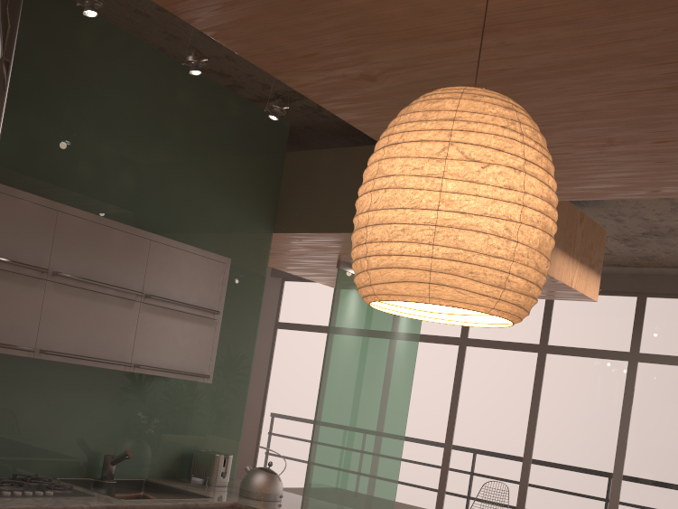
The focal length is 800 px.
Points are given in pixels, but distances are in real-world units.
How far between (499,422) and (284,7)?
23.2 ft

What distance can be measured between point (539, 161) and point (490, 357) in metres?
7.93

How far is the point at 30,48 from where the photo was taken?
4222 millimetres

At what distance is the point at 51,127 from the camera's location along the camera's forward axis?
430 centimetres

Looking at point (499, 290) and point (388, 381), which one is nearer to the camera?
point (499, 290)

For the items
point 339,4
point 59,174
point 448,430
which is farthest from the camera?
point 448,430

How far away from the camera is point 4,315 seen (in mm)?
3656

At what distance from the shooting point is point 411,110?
160 centimetres

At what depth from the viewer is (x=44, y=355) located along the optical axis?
3.81 meters

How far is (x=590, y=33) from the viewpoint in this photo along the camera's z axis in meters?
2.58

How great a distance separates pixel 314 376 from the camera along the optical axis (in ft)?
35.2

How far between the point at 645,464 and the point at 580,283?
9.77 feet

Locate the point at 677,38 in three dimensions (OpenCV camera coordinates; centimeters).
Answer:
(103, -65, 251)

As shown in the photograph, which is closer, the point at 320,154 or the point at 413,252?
the point at 413,252

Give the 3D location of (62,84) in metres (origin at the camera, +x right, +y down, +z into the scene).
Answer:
(-1.44, -0.87, 4.36)

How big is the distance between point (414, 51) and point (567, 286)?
339 cm

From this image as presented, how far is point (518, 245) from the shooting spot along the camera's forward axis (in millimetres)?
1476

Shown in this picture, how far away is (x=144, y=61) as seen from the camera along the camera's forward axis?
4779mm

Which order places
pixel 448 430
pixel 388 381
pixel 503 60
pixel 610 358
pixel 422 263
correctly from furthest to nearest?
pixel 448 430, pixel 610 358, pixel 388 381, pixel 503 60, pixel 422 263

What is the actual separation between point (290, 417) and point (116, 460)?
6.55m

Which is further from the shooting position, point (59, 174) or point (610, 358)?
point (610, 358)

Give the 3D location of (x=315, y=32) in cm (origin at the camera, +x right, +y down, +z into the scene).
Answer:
(-8, -75, 289)

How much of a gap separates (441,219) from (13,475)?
3.31 m
